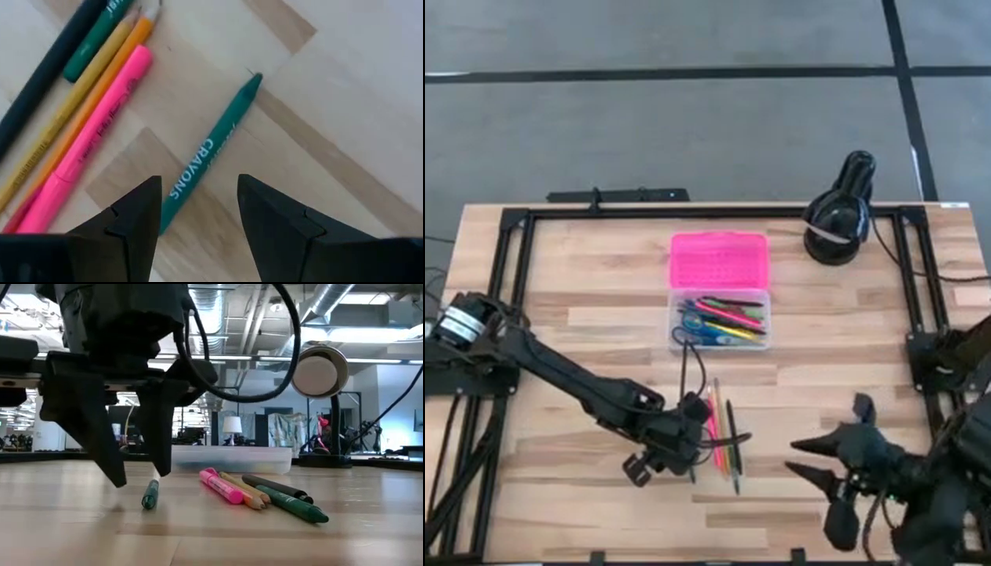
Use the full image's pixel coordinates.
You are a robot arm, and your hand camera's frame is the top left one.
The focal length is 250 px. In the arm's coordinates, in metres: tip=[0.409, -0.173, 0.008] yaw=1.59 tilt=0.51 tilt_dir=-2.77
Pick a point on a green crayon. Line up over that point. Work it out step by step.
Green crayon: pixel (209, 156)
Going straight down, the gripper lands at: (204, 186)
Error right in the picture ≈ 0.003 m
Error up in the picture ≈ 0.013 m
Picture right, in the arm's axes = (cos(yaw), sin(yaw)) = (cos(1.59), sin(1.59)) = (-0.019, 1.000)
Picture up, in the arm's axes = (-sin(yaw), cos(yaw)) = (-1.000, -0.019)
Move = error right · picture right + error up · picture up = 0.003 · (-0.019, 1.000) + 0.013 · (-1.000, -0.019) = (-0.013, 0.003) m
New position = tip + move = (0.409, -0.173) + (-0.013, 0.003) = (0.396, -0.170) m
Length of the move = √((-0.013)² + 0.003²) = 0.013 m
Lined up before moving (within 0.02 m)? 0.013 < 0.02, so yes
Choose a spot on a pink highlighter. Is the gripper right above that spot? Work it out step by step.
Pink highlighter: pixel (94, 141)
Going straight down, the gripper lands at: (204, 186)
Error right in the picture ≈ -0.053 m
Error up in the picture ≈ 0.022 m
Picture right, in the arm's axes = (cos(yaw), sin(yaw)) = (cos(1.59), sin(1.59)) = (-0.019, 1.000)
Picture up, in the arm's axes = (-sin(yaw), cos(yaw)) = (-1.000, -0.019)
Move = error right · picture right + error up · picture up = -0.053 · (-0.019, 1.000) + 0.022 · (-1.000, -0.019) = (-0.021, -0.053) m
New position = tip + move = (0.409, -0.173) + (-0.021, -0.053) = (0.388, -0.226) m
Length of the move = √((-0.021)² + (-0.053)²) = 0.057 m
Lined up (within 0.02 m)? 0.057 ≥ 0.02, so no
